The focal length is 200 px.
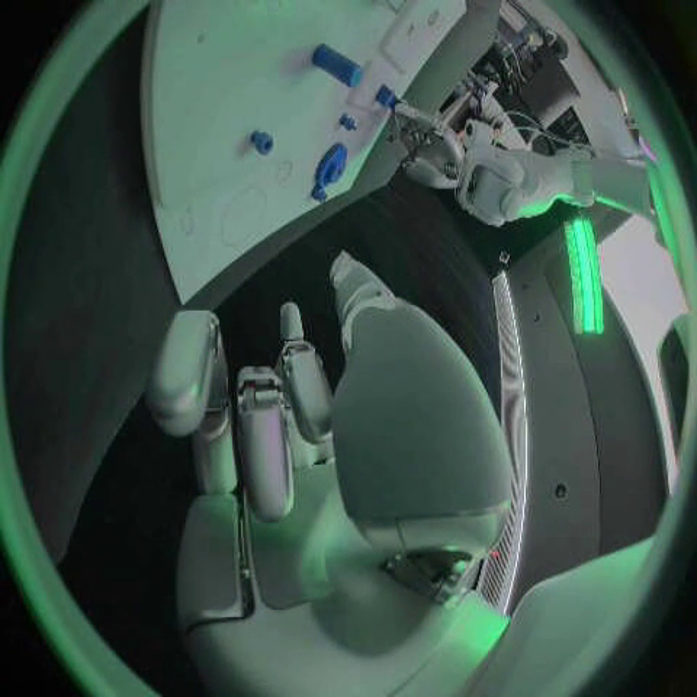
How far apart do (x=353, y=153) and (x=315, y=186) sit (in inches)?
3.71

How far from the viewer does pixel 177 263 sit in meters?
0.133

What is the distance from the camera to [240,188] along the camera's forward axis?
0.143 m

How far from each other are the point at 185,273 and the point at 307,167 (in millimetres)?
178

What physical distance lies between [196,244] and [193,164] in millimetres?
77

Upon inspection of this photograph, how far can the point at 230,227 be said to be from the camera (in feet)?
0.556

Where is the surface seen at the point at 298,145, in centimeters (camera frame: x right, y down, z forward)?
(-4.9, -17.5, 16.5)

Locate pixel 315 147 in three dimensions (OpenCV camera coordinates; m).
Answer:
(-0.034, -0.198, 0.191)

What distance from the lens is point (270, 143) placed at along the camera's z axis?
107 mm

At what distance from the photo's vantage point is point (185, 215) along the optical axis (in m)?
0.109

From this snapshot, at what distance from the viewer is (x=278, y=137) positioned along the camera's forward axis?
0.440 feet

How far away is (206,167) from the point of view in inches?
3.56

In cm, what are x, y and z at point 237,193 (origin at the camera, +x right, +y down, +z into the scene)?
(-9.9, -11.6, 14.6)

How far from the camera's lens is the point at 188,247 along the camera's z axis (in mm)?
134

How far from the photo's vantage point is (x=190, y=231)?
0.125 m

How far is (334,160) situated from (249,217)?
138mm

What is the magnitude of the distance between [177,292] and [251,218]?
105mm
